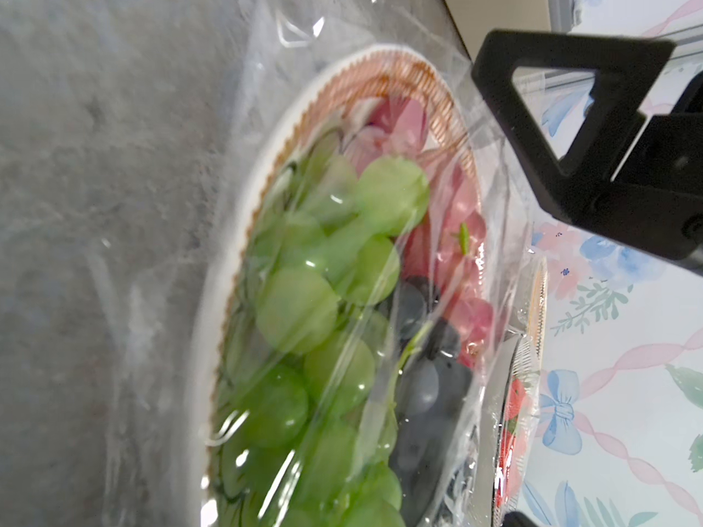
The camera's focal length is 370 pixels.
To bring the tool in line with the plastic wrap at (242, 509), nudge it left.
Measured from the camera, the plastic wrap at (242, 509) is 3 inches away.
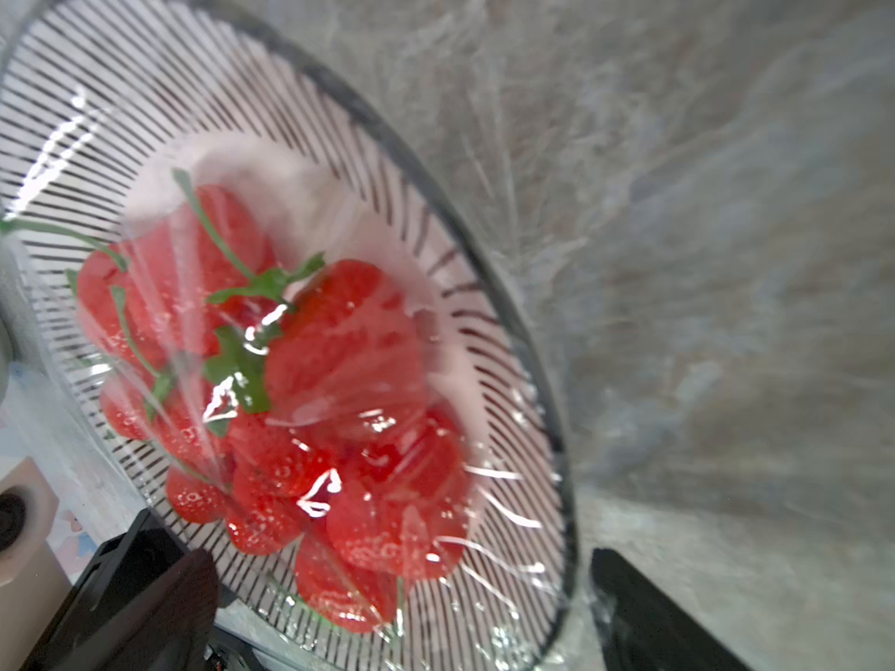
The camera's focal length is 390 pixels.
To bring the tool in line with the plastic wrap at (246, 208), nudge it left.
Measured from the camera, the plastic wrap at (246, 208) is 4 inches away.
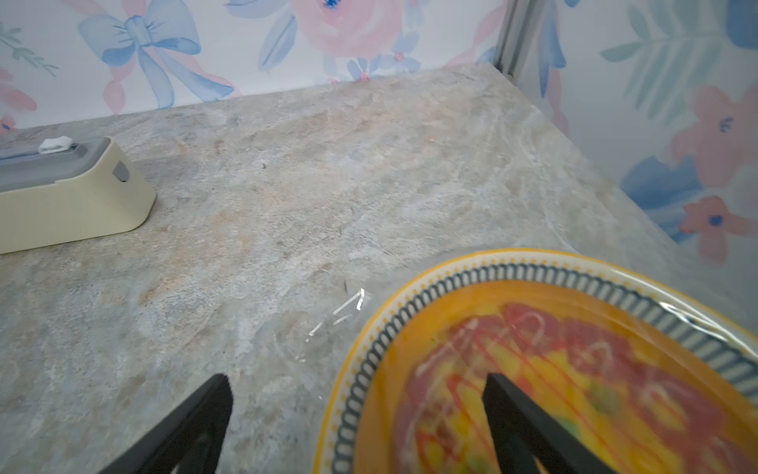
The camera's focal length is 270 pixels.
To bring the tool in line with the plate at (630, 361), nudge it right.
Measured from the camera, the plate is 5 inches away.
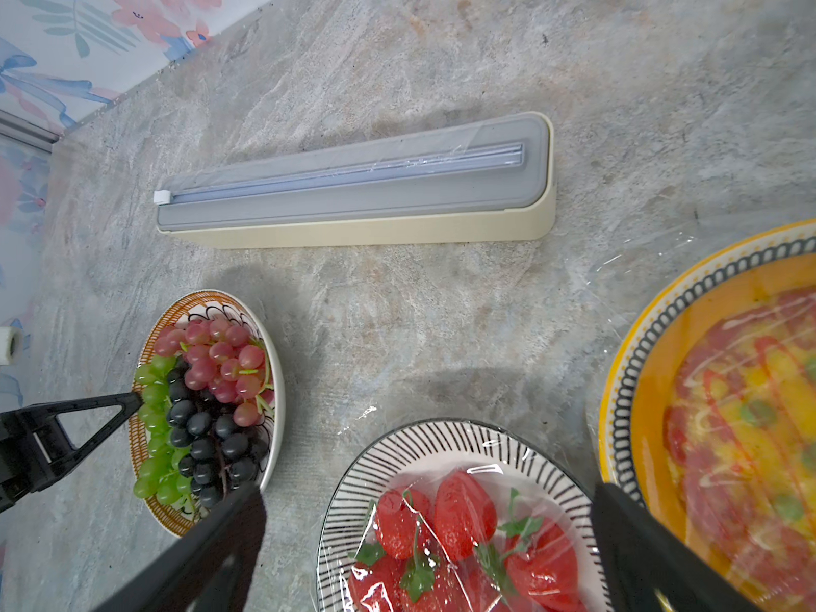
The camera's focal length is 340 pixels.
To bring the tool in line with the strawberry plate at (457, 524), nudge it right.
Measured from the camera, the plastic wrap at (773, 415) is 7 inches away.
